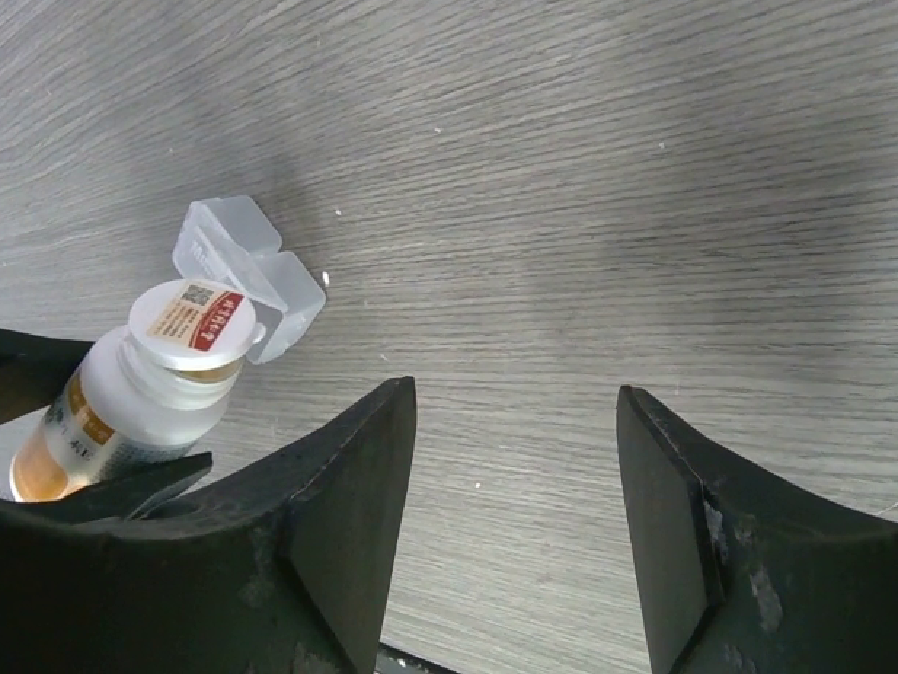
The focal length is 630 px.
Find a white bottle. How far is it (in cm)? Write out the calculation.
Position in the image: (140, 403)
Edge pixels: (88, 353), (186, 451)
Span in the image = sqrt((186 - 88)**2 + (451 - 353)**2) = 139 px
True span ~ 4.7 cm
Distance from the camera = focal length * true span / span in the image = 630 * 4.7 / 139 = 21.3 cm
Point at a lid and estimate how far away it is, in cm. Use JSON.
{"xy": [195, 328], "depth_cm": 20.8}
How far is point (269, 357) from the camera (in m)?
0.249
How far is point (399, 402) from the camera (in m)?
0.132
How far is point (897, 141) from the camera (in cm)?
12.9
